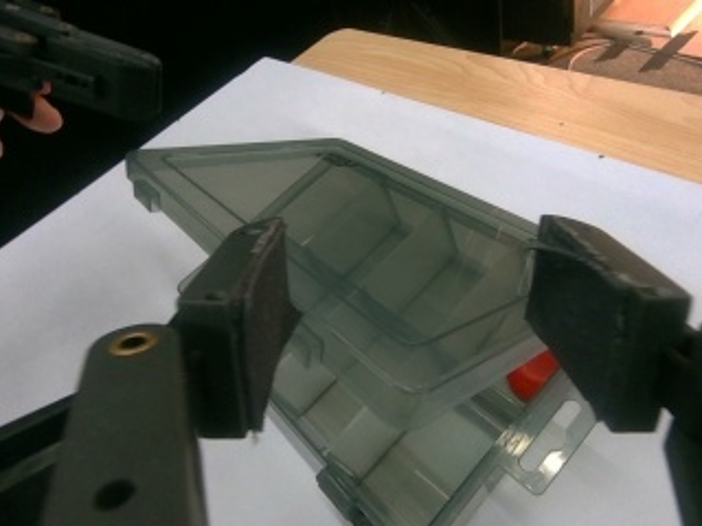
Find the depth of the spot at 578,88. 0.366 m
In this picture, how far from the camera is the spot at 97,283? 0.383 m
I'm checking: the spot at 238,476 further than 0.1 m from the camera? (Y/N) Y
